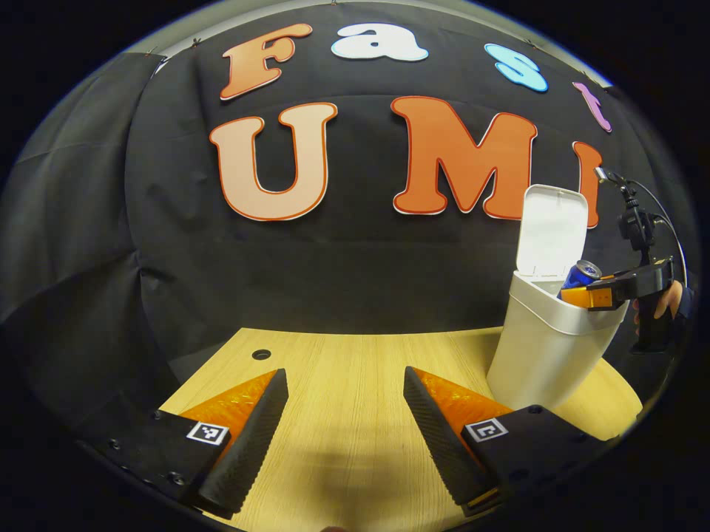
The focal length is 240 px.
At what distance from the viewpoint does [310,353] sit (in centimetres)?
58.5

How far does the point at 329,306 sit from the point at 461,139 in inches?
21.85

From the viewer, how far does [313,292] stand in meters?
0.590

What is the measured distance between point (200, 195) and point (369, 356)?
2.090 ft

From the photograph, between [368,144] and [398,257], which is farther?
[398,257]

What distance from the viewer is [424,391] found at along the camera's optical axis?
0.111 meters

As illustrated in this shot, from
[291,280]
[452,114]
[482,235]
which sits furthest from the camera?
[291,280]

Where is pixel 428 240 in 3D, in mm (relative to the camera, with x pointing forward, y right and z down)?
(504, 163, -64)

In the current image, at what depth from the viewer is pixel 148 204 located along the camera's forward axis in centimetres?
39.5

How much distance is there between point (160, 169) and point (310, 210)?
0.412 metres

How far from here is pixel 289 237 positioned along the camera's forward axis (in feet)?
1.704

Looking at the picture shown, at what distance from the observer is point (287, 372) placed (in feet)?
1.669

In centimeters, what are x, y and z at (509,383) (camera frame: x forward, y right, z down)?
(32.3, 29.7, 24.6)

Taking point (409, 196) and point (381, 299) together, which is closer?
point (409, 196)

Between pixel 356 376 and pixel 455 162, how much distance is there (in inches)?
22.78

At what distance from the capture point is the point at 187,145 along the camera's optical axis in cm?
40.2

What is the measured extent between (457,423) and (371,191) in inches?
18.10

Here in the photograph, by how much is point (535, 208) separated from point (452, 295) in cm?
32.3

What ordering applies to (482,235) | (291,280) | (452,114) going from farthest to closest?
(291,280), (482,235), (452,114)

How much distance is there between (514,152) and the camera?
386 millimetres

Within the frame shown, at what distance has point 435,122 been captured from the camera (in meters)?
0.379

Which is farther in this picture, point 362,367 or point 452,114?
point 362,367

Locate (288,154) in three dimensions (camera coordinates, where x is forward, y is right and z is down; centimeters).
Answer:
(42.9, -13.4, -26.4)
